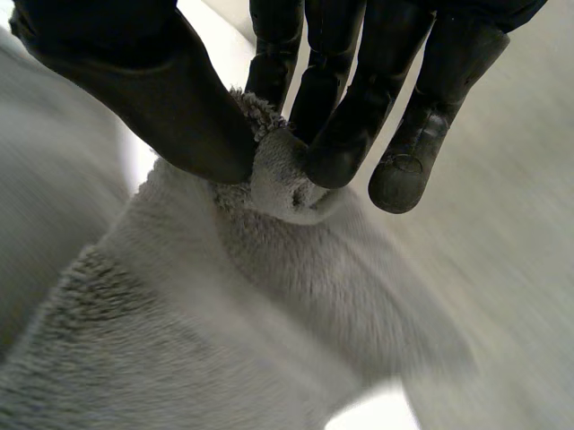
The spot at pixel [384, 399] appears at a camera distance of 52.7 centimeters.
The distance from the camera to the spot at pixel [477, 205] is 55.2 centimeters.
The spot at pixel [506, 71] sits 55.0 centimeters from the camera.
